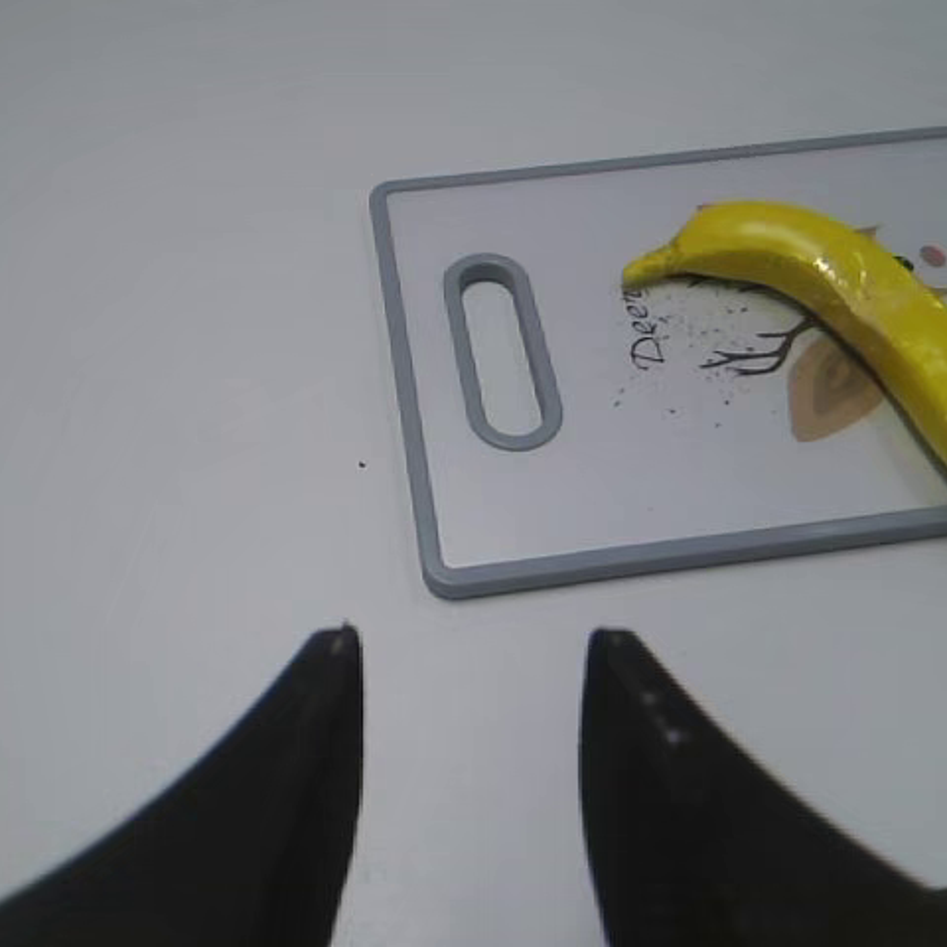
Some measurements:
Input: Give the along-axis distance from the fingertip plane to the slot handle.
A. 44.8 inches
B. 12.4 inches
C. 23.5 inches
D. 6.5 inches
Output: B
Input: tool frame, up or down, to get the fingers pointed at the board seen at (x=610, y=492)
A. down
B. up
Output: A
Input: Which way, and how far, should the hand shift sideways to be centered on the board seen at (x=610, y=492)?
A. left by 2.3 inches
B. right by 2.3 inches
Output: B
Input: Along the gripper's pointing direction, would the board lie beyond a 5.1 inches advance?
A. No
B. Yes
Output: B
